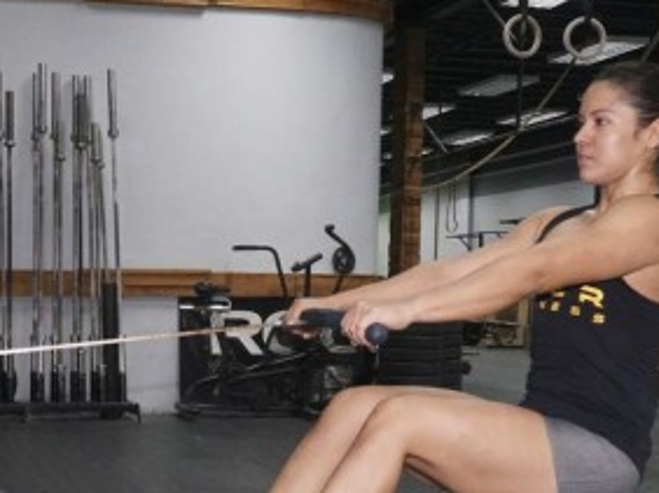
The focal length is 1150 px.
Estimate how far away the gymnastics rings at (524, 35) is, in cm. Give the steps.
Opposite edges: (521, 11), (521, 59)
Actual size: about 24.6 cm
Size in the image = 59 - 11 = 48 px
Distance from the camera = focal length * actual size / size in the image = 1150 * 24.6 / 48 = 589.4 cm
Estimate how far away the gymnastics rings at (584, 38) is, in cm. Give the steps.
Opposite edges: (579, 15), (579, 61)
Actual size: about 24.0 cm
Size in the image = 61 - 15 = 46 px
Distance from the camera = focal length * actual size / size in the image = 1150 * 24.0 / 46 = 600.0 cm
